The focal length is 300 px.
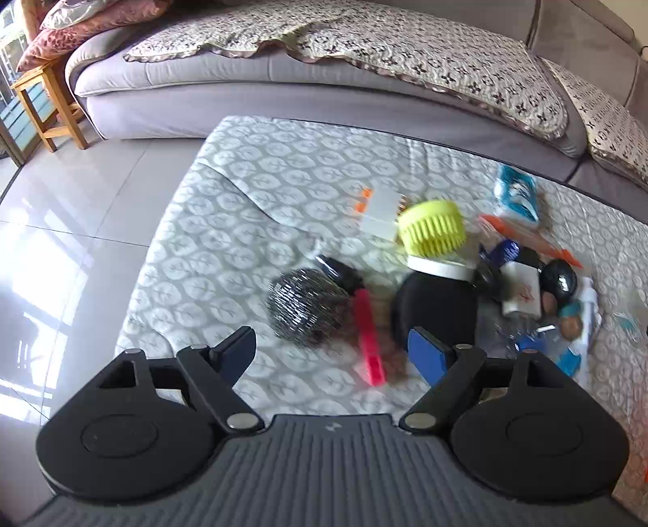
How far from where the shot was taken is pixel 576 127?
0.55 metres

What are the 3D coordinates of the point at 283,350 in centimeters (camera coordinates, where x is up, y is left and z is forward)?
(-6.0, 3.3, 19.7)

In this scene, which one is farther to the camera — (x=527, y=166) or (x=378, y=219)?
(x=527, y=166)

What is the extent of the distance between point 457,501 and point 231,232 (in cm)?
23.5

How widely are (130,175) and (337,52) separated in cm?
73.2

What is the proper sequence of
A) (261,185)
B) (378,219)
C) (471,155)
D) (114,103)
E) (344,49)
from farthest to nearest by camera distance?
(114,103)
(344,49)
(471,155)
(261,185)
(378,219)

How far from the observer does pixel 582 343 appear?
195mm

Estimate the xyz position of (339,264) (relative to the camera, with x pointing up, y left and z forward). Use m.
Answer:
(-0.002, -0.006, 0.219)

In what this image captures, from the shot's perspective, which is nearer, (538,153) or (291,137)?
(291,137)

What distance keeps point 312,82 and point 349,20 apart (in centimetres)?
28.7

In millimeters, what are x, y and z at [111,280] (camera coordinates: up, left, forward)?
(-50, 575, 636)

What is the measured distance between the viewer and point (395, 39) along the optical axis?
576 mm

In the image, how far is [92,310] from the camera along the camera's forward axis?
1.947 ft

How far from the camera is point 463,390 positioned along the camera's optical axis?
69 millimetres

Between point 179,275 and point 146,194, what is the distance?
0.72 m

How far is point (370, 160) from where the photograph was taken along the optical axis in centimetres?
28.6

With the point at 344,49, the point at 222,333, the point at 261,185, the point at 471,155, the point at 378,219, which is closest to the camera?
the point at 222,333

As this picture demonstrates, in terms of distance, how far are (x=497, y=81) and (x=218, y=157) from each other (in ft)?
2.09

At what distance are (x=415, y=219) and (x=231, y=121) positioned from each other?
0.796 feet

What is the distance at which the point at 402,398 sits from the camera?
187 mm

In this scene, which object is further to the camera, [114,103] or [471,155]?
[114,103]

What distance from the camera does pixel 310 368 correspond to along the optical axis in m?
0.19

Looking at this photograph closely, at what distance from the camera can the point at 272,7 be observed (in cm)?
68.6
